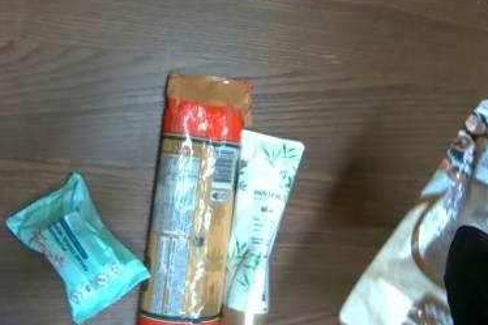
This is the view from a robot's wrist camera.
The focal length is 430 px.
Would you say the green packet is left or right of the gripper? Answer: Left
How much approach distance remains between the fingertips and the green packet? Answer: 9.4 inches
